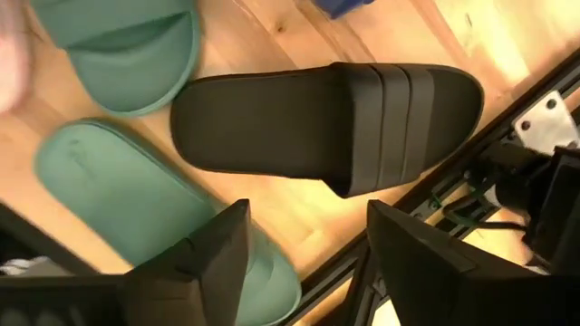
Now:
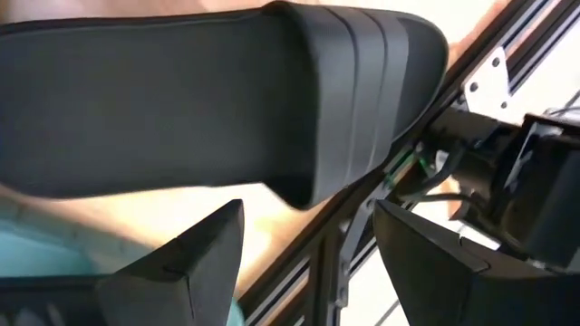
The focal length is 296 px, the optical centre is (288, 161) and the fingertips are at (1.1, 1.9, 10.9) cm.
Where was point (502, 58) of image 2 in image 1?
[559, 101]
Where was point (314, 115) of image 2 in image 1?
[351, 133]
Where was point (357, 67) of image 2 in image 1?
[384, 102]
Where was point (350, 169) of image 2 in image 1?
[384, 173]
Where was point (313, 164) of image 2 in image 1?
[351, 167]
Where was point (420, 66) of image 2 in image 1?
[453, 104]
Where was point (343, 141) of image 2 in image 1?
[376, 150]
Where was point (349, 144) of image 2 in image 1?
[382, 153]
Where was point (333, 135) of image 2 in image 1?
[367, 145]
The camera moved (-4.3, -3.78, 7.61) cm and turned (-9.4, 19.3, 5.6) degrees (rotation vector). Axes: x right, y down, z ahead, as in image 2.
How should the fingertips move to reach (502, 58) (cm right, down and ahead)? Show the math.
Match in image 1: (559, 101)
Lens distortion: small
With the camera's turn undone = (559, 101) rotated by (9.4, -19.3, -5.6) degrees = (415, 48)
Shift in x = 415 - 502 = -87 px
Pixels from centre = 415 - 288 = 127 px
Depth = (focal length * move right - pixels from centre * move ahead) / shift = (296 * (-4.3) - 127 * 7.61) / (-87) = (-1272.8 - 966.47) / (-87) = -2239.27 / (-87) = 25.7 cm
Right of the camera ~ 18.8 cm
Down from the camera ~ -9.1 cm
From the fingertips = (right, down, depth) - fingertips = (18.8, -9.1, 25.7) - (1.1, 1.9, 10.9) = (17.7, -11.0, 14.8) cm
If I closed now, would that point be between the fingertips? no
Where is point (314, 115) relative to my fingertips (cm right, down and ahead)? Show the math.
Match in image 1: (351, 133)
Lens distortion: small
With the camera's turn undone = (351, 133) rotated by (9.4, -19.3, -5.6) degrees = (245, 82)
Shift in x = 245 - 314 = -69 px
Pixels from centre = 245 - 288 = -43 px
Depth = (focal length * move right - pixels from centre * move ahead) / shift = (296 * (-4.3) - (-43) * 7.61) / (-69) = (-1272.8 - (-327.23)) / (-69) = -945.57 / (-69) = 13.7 cm
Right of the camera = (x - centre x) * depth / focal length = (314 - 288) * 13.7 / 296 = 1.2 cm
Down from the camera = (y - centre y) * depth / focal length = (115 - 161) * 13.7 / 296 = -2.1 cm
From the fingertips = (right, down, depth) - fingertips = (1.2, -2.1, 13.7) - (1.1, 1.9, 10.9) = (0.1, -4.0, 2.8) cm
If I closed now, would that point be between the fingertips? no
